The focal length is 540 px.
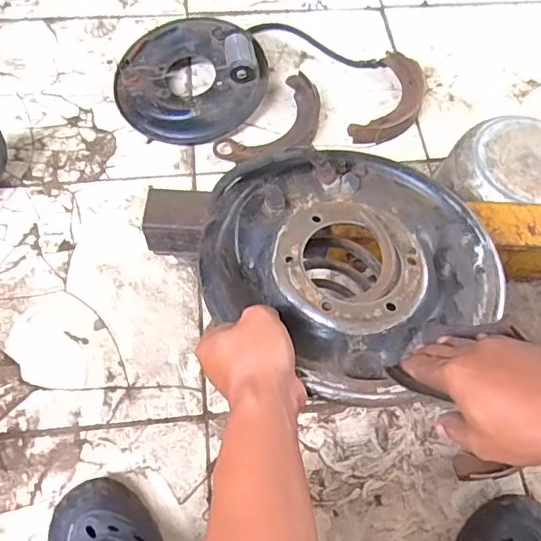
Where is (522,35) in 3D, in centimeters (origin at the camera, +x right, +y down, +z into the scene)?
(50.3, -46.9, 108.0)

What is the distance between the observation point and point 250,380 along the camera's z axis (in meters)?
0.37

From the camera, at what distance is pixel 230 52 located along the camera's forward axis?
0.92 metres

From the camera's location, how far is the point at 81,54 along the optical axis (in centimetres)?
100.6

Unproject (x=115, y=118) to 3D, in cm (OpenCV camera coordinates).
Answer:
(-27.1, -26.5, 94.3)

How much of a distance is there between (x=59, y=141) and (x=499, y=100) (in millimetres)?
788

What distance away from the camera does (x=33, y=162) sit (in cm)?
90.1

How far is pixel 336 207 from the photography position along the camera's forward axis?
0.52m

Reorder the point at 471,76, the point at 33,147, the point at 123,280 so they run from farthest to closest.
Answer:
1. the point at 471,76
2. the point at 33,147
3. the point at 123,280

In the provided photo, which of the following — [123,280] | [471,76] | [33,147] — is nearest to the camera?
[123,280]

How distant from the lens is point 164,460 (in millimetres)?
696

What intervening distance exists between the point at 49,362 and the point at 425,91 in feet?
2.59

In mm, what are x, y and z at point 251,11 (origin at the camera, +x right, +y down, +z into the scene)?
(-37, -515, 1079)

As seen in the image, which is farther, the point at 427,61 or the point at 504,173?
the point at 427,61

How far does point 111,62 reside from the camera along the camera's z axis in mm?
1002

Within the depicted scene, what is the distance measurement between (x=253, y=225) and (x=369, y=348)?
156 millimetres

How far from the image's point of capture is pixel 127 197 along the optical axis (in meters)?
0.88

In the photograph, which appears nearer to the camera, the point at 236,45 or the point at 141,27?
the point at 236,45

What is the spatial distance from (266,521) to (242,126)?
0.76 metres

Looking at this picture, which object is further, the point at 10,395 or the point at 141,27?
the point at 141,27

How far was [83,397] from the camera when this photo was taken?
730 mm

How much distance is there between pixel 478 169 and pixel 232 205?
43.3 cm

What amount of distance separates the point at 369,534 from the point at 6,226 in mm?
686
